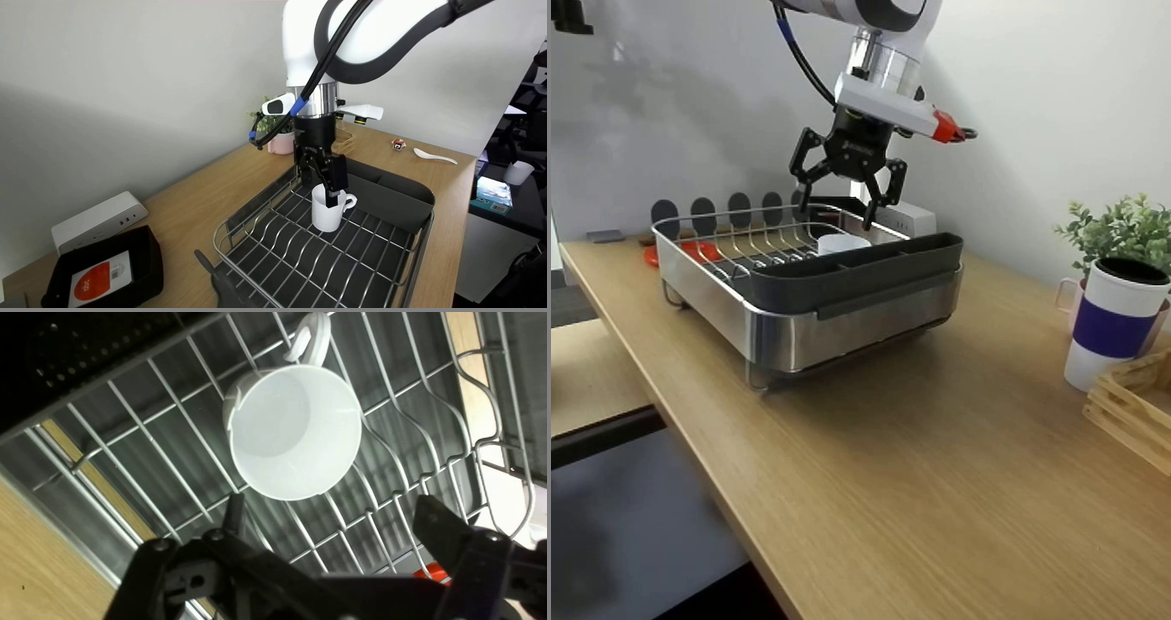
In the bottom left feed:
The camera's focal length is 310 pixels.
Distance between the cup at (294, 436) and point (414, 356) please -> 12.4 cm
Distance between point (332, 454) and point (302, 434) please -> 4.9 cm
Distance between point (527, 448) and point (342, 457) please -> 19.7 cm
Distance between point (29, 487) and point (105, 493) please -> 7.2 cm
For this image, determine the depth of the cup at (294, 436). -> 24.8 cm
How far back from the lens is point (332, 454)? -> 20.3 cm
